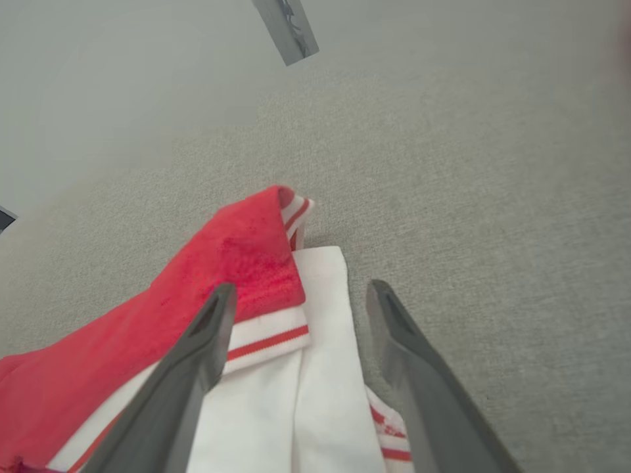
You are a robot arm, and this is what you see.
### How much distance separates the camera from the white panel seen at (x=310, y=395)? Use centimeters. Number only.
12.8

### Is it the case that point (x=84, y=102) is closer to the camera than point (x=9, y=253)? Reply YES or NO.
NO.

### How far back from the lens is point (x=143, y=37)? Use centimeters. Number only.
60.1

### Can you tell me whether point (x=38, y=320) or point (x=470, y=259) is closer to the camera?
point (x=470, y=259)

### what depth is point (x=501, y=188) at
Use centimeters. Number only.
15.4

